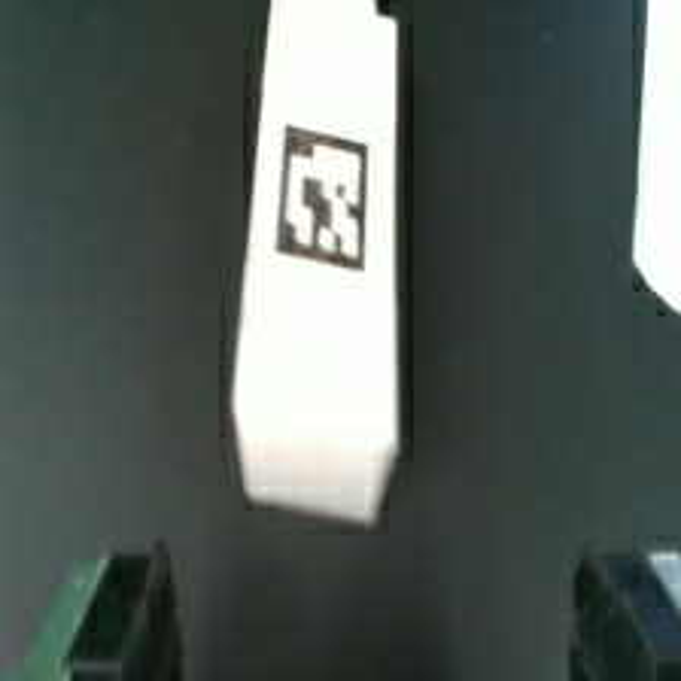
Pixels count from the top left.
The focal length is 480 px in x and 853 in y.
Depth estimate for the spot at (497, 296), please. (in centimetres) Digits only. 14
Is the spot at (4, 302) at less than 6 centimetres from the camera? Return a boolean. False
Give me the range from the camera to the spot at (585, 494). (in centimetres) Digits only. 13
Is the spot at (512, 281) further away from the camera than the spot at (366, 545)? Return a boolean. True
